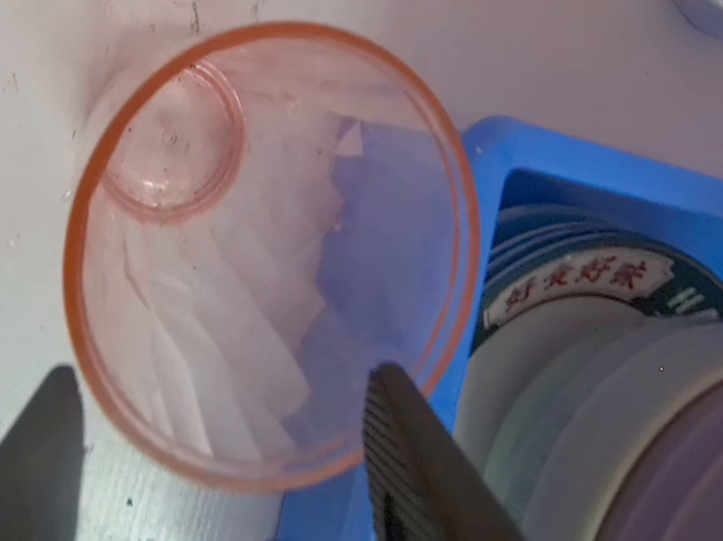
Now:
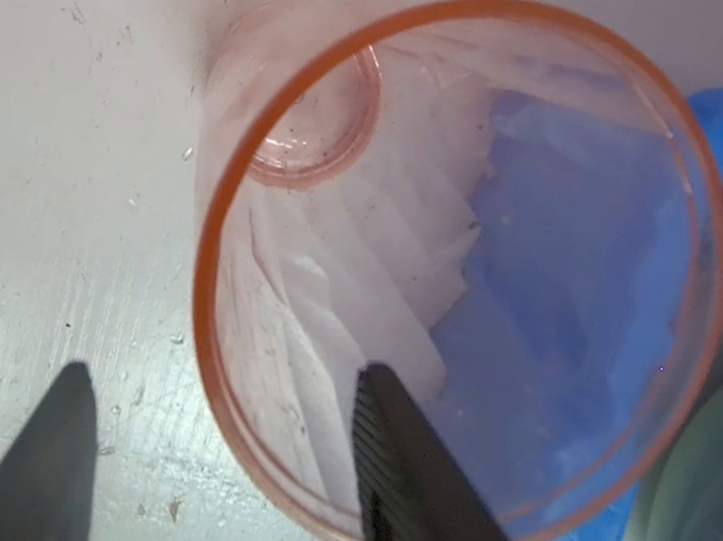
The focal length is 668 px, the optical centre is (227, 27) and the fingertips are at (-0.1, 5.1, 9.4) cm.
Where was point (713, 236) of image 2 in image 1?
[466, 205]
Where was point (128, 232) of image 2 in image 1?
[7, 273]
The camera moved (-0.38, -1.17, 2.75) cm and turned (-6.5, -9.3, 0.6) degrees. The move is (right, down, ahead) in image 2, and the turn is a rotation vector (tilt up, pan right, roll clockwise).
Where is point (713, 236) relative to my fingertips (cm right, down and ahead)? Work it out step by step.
Same point in image 1: (466, 205)
Lens distortion: small
Without the rotation = (466, 205) rotated by (6.5, 9.3, -0.6) degrees = (591, 133)
Shift in x = 591 − 713 = -122 px
Pixels from centre = 591 − 227 = 364 px
Depth = (focal length × move right − pixels from centre × move ahead) ÷ shift = (668 × (-0.38) − 364 × 2.75) ÷ (-122) = (-253.84 − 1001) ÷ (-122) = -1254.84 ÷ (-122) = 10.3 cm
Right of the camera ≈ 7.5 cm
Down from the camera ≈ 3.0 cm
Offset = (right, down, depth) − fingertips = (7.5, 3.0, 10.3) − (-0.1, 5.1, 9.4) = (7.6, -2.1, 0.9) cm
Would the fingertips close on that exact spot? no
